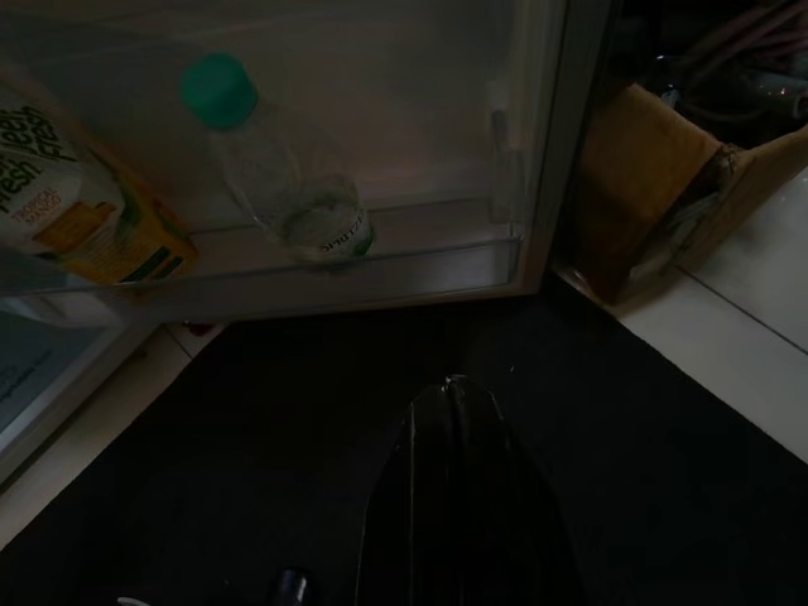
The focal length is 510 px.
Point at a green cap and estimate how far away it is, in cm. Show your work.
Position in the image: (217, 91)
Opposite edges: (198, 61), (238, 123)
Size in the image = √((238 − 198)² + (123 − 61)²) = 74 px
Real size ≈ 3.3 cm
Distance from the camera = focal length × real size / size in the image = 510 × 3.3 / 74 = 22.7 cm
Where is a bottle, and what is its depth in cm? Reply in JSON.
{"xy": [287, 177], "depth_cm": 26.8}
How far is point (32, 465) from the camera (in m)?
0.760
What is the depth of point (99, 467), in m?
0.746
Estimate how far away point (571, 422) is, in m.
0.659
